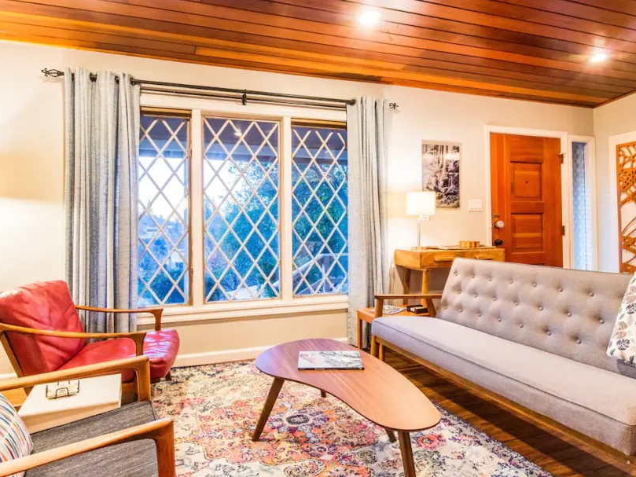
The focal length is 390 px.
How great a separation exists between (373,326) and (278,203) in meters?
1.32

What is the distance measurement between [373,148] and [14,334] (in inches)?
105

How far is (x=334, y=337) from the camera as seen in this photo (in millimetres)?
3360

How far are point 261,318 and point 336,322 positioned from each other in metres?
0.66

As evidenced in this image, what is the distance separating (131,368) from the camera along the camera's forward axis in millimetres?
1496

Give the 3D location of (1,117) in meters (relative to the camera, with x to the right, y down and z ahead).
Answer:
(-2.12, -0.81, 2.69)

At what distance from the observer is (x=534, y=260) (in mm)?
3908

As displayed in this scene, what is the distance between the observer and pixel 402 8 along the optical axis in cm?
234

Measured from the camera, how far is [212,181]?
3.21 metres

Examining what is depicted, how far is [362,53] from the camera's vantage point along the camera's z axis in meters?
2.98

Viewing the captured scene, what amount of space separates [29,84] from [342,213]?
2469 millimetres

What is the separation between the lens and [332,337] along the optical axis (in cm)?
334

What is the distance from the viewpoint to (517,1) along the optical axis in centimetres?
226

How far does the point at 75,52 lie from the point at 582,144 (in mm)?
4865

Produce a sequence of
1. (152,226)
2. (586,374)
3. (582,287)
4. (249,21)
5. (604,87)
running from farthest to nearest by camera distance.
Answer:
1. (604,87)
2. (152,226)
3. (249,21)
4. (582,287)
5. (586,374)

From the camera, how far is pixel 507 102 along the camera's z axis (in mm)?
3896

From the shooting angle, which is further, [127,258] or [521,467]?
[127,258]

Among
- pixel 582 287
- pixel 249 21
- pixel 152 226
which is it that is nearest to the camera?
pixel 582 287

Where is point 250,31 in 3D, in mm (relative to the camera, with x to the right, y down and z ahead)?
(-443, -1367, 2613)

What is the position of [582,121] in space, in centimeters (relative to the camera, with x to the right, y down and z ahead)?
(286, -126, 416)

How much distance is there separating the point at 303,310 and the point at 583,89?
3434mm

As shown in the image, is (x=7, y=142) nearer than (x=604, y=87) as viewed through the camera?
Yes
